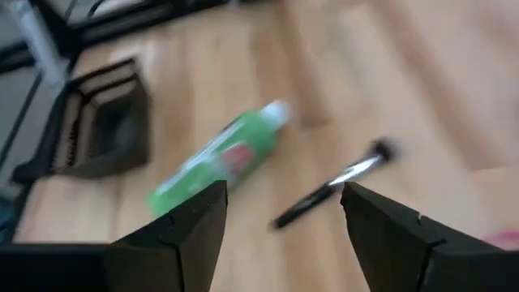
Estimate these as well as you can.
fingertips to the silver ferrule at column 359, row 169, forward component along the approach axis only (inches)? 5.1 in
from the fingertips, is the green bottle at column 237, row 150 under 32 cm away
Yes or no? yes
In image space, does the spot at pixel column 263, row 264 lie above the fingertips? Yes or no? no
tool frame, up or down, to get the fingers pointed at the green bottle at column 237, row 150 down
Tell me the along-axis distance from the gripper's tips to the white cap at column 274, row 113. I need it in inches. 6.6 in
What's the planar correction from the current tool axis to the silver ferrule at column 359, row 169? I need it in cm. right by 8.4 cm, then down by 5.1 cm
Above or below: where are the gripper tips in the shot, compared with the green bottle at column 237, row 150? below
